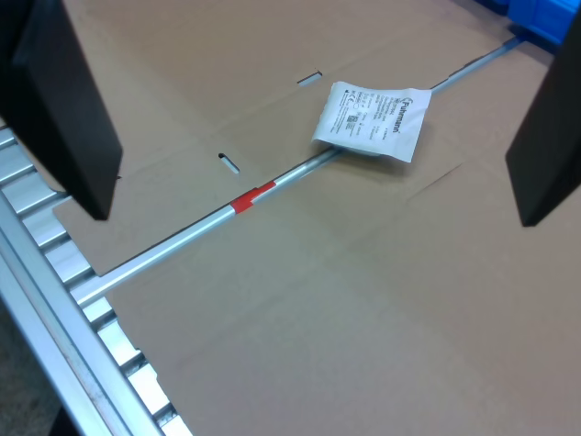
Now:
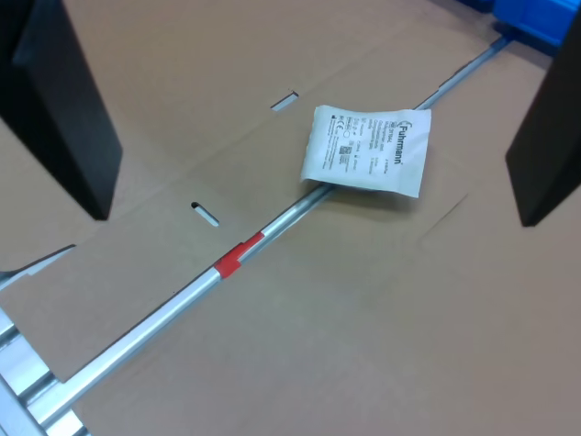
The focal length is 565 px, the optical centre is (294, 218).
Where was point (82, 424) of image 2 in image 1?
[111, 307]
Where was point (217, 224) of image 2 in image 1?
[237, 172]
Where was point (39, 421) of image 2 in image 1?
[78, 302]
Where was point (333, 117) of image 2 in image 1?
[346, 91]
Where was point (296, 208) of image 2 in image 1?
[306, 166]
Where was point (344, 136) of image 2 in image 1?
[354, 107]
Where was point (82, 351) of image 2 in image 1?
[117, 255]
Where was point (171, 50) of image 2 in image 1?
[218, 31]
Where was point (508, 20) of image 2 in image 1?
[521, 22]
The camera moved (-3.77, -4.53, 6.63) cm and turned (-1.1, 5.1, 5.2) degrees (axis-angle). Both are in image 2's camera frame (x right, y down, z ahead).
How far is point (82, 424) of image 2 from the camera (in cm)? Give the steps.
Same point in image 1: (111, 307)
Lens distortion: small
With the camera's turn undone = (111, 307) rotated by (1.1, -5.1, -5.2) degrees = (63, 318)
Parallax in y = 318 - 424 = -106 px
Pixels from centre = 318 - 218 = 100 px
Depth = (focal length × move down - pixels from centre × move ahead) / parallax = (565 × (-4.53) - 100 × 6.63) / (-106) = (-2559.45 - 663) / (-106) = -3222.45 / (-106) = 30.4 cm
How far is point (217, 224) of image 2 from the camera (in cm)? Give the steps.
Same point in image 1: (237, 172)
Lens distortion: small
With the camera's turn undone = (237, 172) rotated by (1.1, -5.1, -5.2) degrees = (181, 168)
Parallax in y = 168 - 224 = -56 px
Pixels from centre = 168 - 218 = -50 px
Depth = (focal length × move down - pixels from centre × move ahead) / parallax = (565 × (-4.53) - (-50) × 6.63) / (-56) = (-2559.45 - (-331.5)) / (-56) = -2227.95 / (-56) = 39.8 cm
